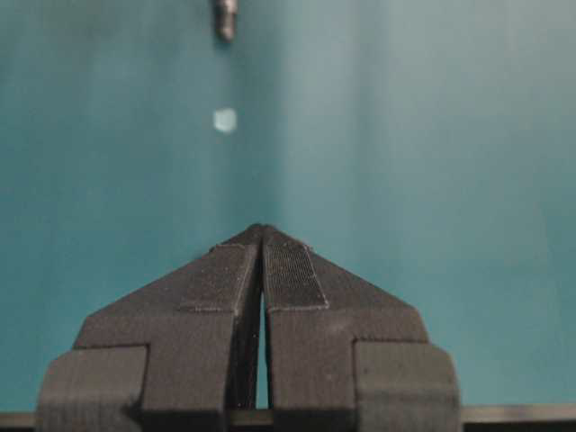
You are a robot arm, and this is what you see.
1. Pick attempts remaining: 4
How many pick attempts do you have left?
I have 4 pick attempts left.
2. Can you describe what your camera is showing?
A dark two-fingered gripper points over a teal surface, with a small pale piece ahead of it and the end of a thin, dark rod-like object at the top edge.
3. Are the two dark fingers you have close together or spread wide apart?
Close together
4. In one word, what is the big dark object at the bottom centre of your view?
Gripper
5. How far back from the lens is the object at pixel (226, 120), in m? Answer in JSON.
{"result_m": 0.324}
